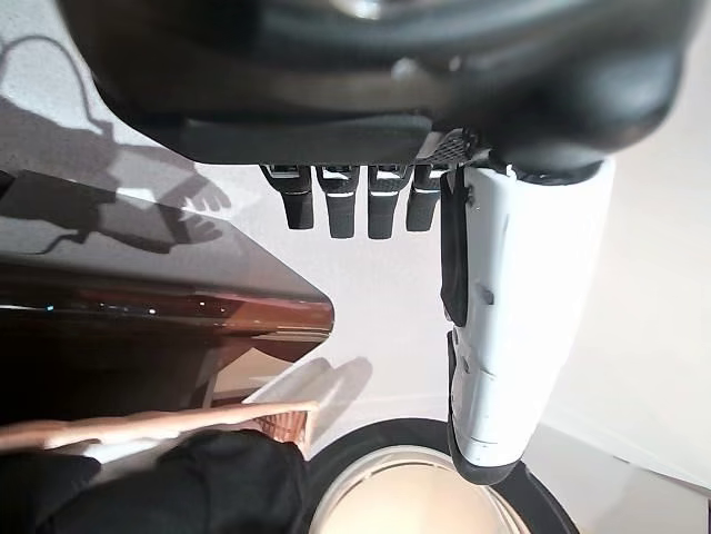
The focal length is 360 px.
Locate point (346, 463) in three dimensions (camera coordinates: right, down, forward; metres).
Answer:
(-0.028, 0.298, 0.540)

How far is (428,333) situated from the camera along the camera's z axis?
1.081m

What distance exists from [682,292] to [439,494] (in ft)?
3.924

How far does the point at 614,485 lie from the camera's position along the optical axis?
1170mm

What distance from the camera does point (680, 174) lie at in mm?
1179

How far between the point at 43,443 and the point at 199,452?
8.5 centimetres

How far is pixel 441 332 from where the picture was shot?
1.124 metres

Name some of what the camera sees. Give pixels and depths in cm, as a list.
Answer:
- black garment (189, 483): 22.5 cm

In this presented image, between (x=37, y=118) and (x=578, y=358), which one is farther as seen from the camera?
(x=578, y=358)

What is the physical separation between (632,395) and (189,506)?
1570 mm

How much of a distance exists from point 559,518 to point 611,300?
1.149 metres

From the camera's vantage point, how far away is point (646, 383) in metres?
1.278

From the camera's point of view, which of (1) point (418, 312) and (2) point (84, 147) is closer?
(2) point (84, 147)

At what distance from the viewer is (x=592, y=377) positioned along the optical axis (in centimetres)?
140.4

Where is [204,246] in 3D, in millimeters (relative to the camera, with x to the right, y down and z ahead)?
(-187, -21, 421)

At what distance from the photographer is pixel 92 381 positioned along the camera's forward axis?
0.906 ft

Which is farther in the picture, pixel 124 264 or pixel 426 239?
pixel 426 239

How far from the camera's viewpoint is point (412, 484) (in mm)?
527
